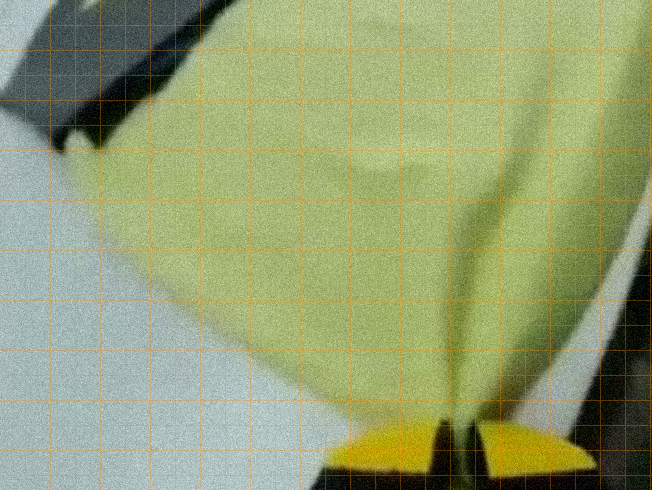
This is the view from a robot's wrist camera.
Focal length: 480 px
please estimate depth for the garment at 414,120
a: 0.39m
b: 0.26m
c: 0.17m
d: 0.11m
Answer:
c
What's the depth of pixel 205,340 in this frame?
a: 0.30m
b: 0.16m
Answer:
b
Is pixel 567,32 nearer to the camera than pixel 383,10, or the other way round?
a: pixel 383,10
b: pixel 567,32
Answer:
b
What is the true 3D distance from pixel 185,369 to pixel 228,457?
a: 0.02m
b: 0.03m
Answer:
b
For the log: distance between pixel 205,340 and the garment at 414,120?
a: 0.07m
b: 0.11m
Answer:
b
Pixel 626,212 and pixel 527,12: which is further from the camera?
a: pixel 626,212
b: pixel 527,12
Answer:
b
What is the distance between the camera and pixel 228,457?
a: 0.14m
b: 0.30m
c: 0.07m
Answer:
a
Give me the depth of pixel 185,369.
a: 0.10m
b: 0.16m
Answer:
b
